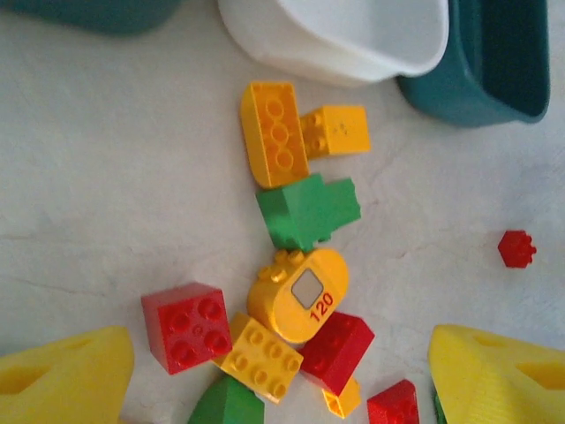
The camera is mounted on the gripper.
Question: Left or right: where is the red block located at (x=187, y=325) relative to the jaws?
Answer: For the red block located at (x=187, y=325), it's left.

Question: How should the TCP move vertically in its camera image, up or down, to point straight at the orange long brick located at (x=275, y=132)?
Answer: Up in the wrist-cam view.

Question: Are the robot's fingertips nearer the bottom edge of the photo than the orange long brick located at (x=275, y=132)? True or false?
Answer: True.

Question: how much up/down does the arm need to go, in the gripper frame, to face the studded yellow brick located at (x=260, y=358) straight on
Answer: A correction of 3.5in down.

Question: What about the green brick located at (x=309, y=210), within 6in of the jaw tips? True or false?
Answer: true

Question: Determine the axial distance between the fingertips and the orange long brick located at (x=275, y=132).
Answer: It's 5.8in.

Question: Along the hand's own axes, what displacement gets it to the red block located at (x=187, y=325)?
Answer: It's 1.6in to the left, 1.7in down and 2.0in forward in the gripper's frame.

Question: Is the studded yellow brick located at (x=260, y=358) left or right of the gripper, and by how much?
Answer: Probably 0.4in to the left.

